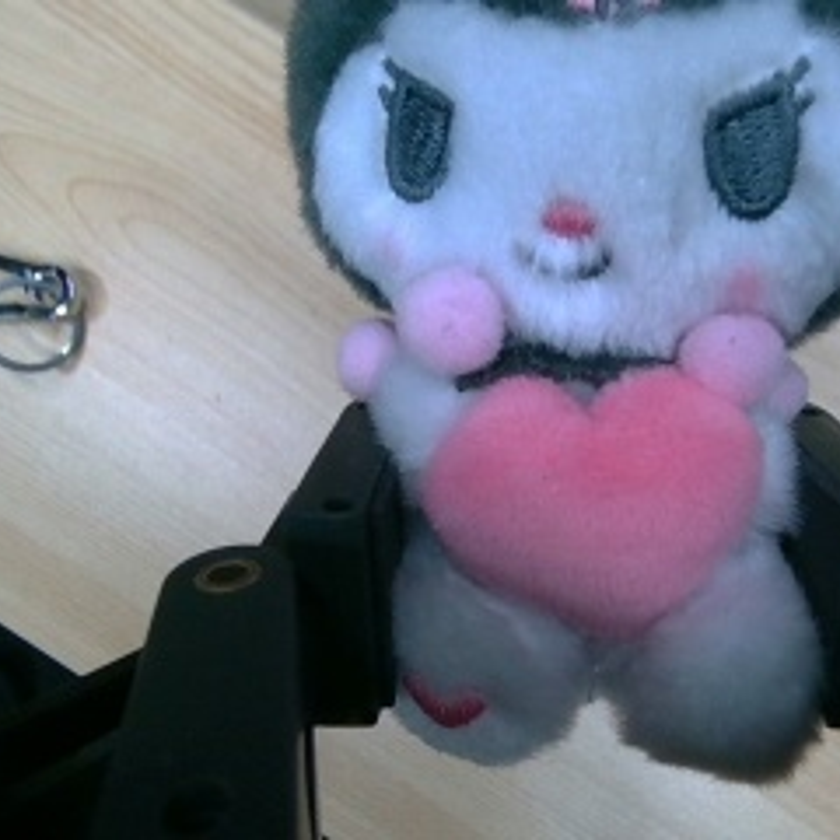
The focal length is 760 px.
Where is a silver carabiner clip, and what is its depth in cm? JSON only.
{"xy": [29, 295], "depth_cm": 24.7}
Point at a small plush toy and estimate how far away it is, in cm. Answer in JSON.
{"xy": [624, 183], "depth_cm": 7.2}
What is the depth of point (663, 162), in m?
0.07
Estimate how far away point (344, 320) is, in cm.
24.4
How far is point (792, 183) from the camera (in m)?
0.07
